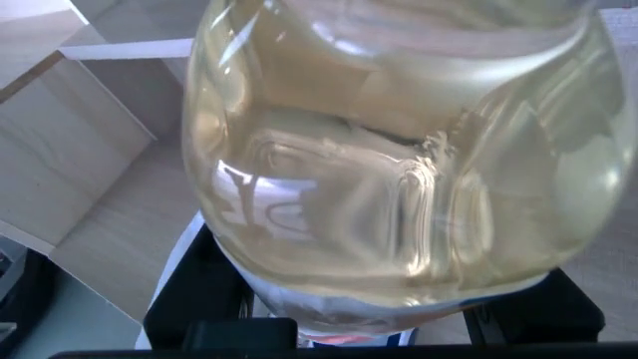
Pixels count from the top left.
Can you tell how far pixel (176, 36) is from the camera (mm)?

382 mm

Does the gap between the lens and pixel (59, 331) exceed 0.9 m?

yes

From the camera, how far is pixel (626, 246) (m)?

0.328 m

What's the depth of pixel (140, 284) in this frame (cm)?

51.6 cm

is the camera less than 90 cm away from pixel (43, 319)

no

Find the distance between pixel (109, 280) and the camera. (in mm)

545 mm

